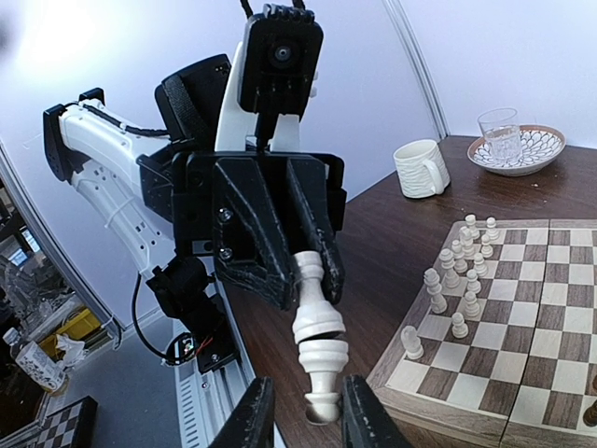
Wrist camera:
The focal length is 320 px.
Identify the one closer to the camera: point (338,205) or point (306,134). In the depth comparison of point (338,205) and point (306,134), the closer one is point (338,205).
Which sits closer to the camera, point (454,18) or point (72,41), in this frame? Of the two, point (454,18) and point (72,41), the one nearest the camera is point (72,41).
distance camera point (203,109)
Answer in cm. Point (203,109) has a depth from the camera of 21.0 cm.
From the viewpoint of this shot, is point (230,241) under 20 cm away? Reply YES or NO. YES
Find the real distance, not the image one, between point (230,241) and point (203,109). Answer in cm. Straight-line distance, point (230,241) to point (203,109): 11.2 cm.
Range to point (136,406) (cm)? Looking through the camera, point (136,406) is about 39.8 cm away.
